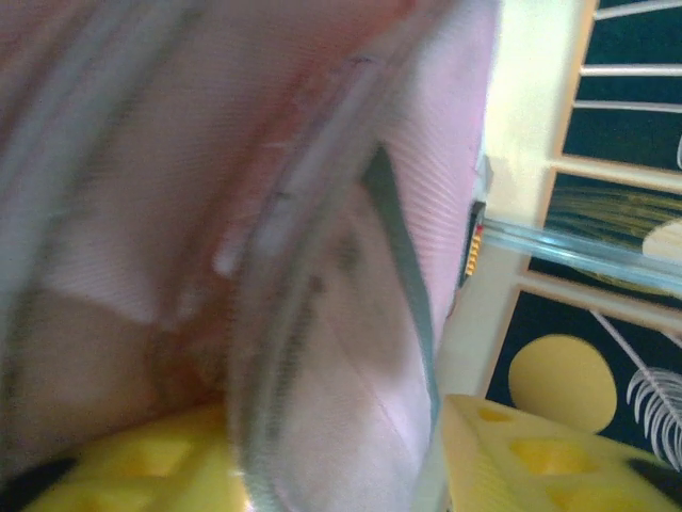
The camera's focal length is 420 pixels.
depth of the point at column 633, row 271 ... 78.4 centimeters
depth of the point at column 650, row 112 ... 49.0 centimeters
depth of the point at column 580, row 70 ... 47.7 centimeters
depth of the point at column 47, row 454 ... 6.5 centimeters
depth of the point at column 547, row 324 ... 81.3 centimeters
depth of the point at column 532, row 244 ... 85.7 centimeters
